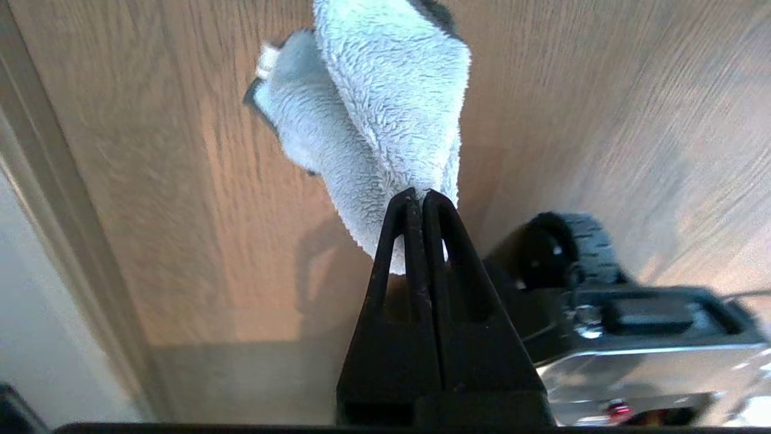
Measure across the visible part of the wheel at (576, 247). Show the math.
Physical size ≈ 12.4 cm
Opposite edges: (518, 252), (612, 245)
Apparent size = √((612 - 518)² + (252 - 245)²) = 94 px
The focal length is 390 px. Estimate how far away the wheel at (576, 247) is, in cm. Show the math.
Depth = focal length × physical size / apparent size = 390 × 12.4 / 94 = 51.4 cm
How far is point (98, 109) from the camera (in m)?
0.38
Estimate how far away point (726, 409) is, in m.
0.45
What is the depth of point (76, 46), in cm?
34.3
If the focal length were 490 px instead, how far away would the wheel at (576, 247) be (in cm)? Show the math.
Depth = focal length × physical size / apparent size = 490 × 12.4 / 94 = 64.6 cm
